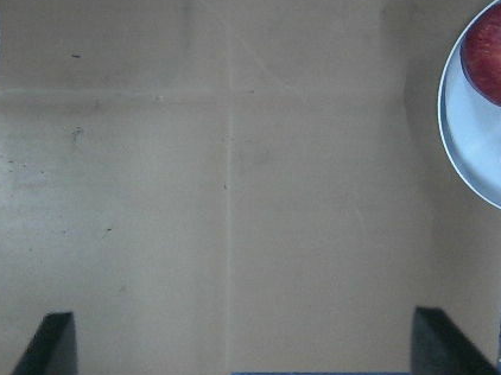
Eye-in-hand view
> How far in front of the tool tip does the plate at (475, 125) sit along the gripper's axis, ignoring sideways offset?
(1) 0.272m
(2) 0.129m
(1) 0.272m
> Could you tell me the side and height adjustment to line the gripper up with the plate?
(1) left: 0.199m, down: 0.031m
(2) left: 0.199m, up: 0.031m
(3) right: 0.199m, down: 0.031m
(4) right: 0.199m, up: 0.031m
(4) right: 0.199m, up: 0.031m
